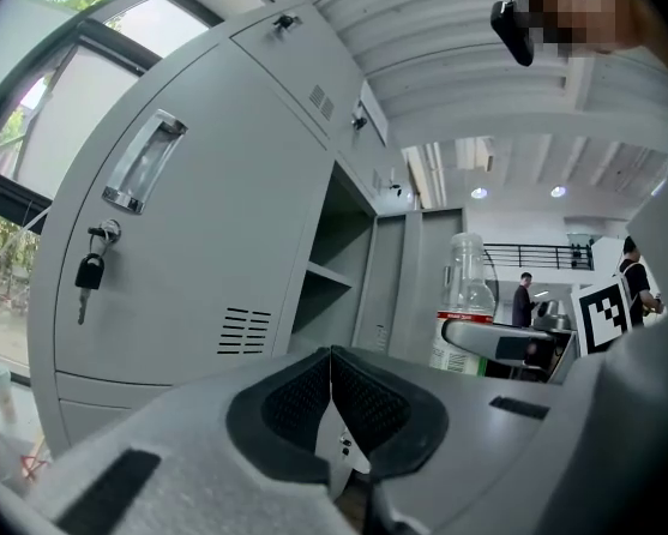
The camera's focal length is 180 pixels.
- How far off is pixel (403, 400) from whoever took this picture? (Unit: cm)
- The estimated depth of pixel (403, 400) from the camera is 5.9 cm.
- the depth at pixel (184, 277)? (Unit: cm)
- The picture puts pixel (184, 277) at a depth of 15.0 cm.
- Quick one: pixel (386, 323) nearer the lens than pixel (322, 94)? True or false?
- false
